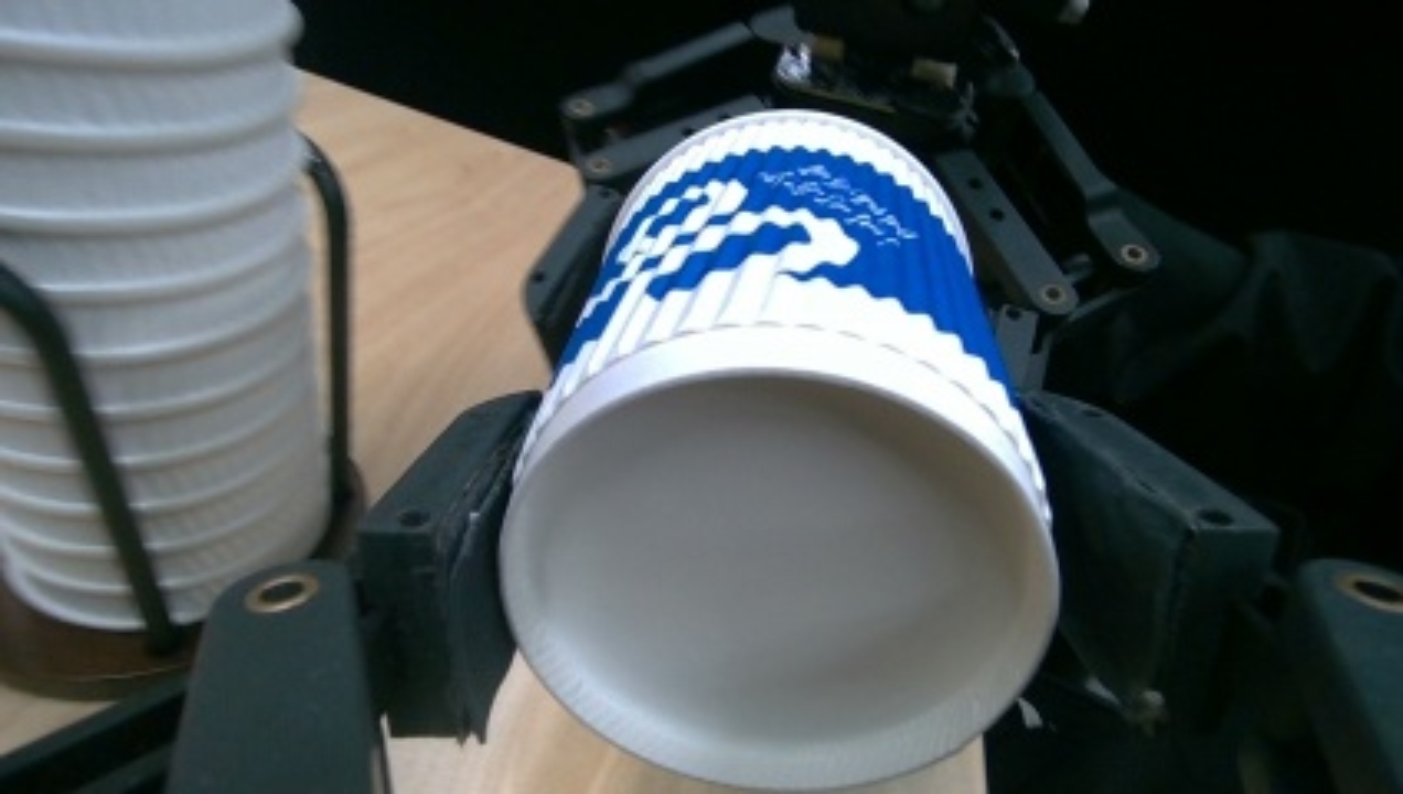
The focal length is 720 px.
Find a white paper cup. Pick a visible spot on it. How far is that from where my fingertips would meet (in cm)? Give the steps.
Where the fingertips would meet: pixel (763, 445), depth ≈ 11.4 cm
White paper cup: pixel (782, 567), depth ≈ 7.4 cm
Ahead = object depth − fingertip depth = 7.4 − 11.4 = -4.0 cm
Right of the fingertips ≈ -0.1 cm
Down from the fingertips ≈ 1.0 cm
Straight-line distance = √(ahead² + right² + down²) = √((-4.0)² + (-0.1)² + 1.0²) = 4.1 cm
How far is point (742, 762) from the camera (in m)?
0.08
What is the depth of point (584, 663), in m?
0.08
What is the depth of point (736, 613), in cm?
7.7
